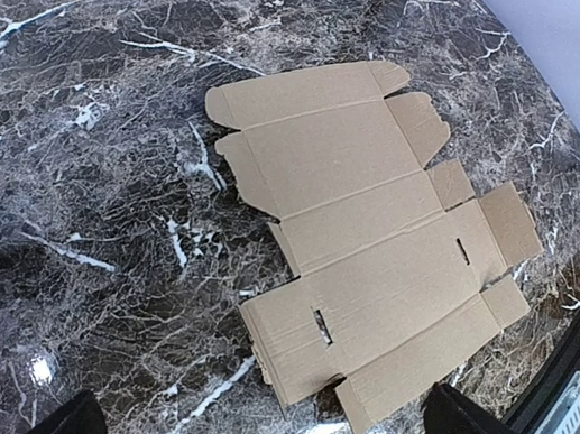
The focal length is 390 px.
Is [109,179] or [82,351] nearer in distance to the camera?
[82,351]

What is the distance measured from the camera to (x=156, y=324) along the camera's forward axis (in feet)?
0.878

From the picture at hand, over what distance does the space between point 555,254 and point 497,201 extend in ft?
0.438

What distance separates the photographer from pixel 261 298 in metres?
0.297

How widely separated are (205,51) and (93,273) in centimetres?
24.1

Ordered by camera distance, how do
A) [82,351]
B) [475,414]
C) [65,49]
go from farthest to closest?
[65,49], [82,351], [475,414]

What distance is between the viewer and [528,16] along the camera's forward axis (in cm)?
57.3

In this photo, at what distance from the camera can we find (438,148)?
1.333 feet

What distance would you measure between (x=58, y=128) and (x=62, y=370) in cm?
20.4

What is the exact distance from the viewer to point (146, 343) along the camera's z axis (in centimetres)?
26.1

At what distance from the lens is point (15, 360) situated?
0.732ft

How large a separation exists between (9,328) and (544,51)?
2.871 ft

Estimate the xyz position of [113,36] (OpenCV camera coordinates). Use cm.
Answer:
(-17.7, -18.5, 33.4)

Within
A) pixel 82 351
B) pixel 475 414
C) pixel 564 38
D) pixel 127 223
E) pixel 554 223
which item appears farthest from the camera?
pixel 564 38

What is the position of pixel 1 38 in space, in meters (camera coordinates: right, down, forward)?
(-0.301, -0.190, 0.295)

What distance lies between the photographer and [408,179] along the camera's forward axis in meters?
0.380

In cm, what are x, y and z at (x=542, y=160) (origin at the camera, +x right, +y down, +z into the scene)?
(37.1, -7.9, 47.8)

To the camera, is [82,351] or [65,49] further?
[65,49]

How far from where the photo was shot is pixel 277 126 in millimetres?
353

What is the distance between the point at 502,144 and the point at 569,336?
0.268 metres

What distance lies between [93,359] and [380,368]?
230 mm

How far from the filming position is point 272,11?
1.328 ft

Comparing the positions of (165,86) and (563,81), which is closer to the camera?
(165,86)
